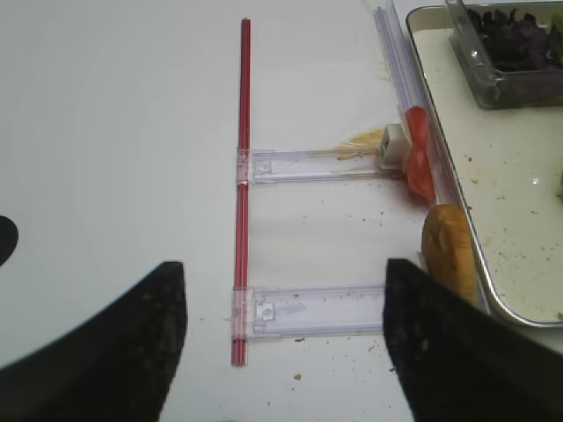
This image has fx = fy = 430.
Which side of the fingers is the tray at x=503, y=154 on, and how far over?
[A] 0.203 m to the left
[B] 0.203 m to the right
Answer: B
How far does the tray at x=503, y=154 lie from the point of view of this shot?
[A] 0.742 m
[B] 0.396 m
Answer: B
Compute the depth of the tomato slice in camera coordinates.
[A] 0.212 m
[B] 0.349 m
Answer: B
Looking at the gripper, is the tomato slice off to its left or its right?
[A] right
[B] left
Answer: A
